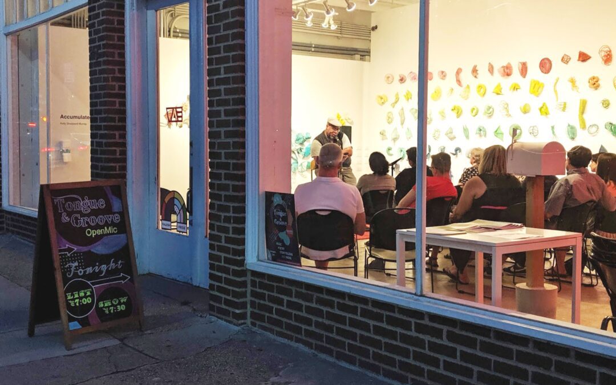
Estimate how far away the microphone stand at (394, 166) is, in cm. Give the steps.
Opposite edges: (402, 156), (392, 174)
Physical size: about 23.1 cm
Size in the image = sqrt((402 - 392)^2 + (174 - 156)^2) = 21 px
Focal length: about 700 px
Depth = focal length * physical size / size in the image = 700 * 23.1 / 21 = 770.0 cm
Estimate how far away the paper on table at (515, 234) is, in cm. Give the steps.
Opposite edges: (481, 233), (542, 235)
Physical size: about 40.7 cm
Size in the image = sqrt((542 - 481)^2 + (235 - 233)^2) = 61 px
Depth = focal length * physical size / size in the image = 700 * 40.7 / 61 = 467.0 cm
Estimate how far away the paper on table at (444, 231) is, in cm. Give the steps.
Opposite edges: (426, 229), (466, 232)
Physical size: about 27.4 cm
Size in the image = sqrt((466 - 426)^2 + (232 - 229)^2) = 40 px
Depth = focal length * physical size / size in the image = 700 * 27.4 / 40 = 479.5 cm
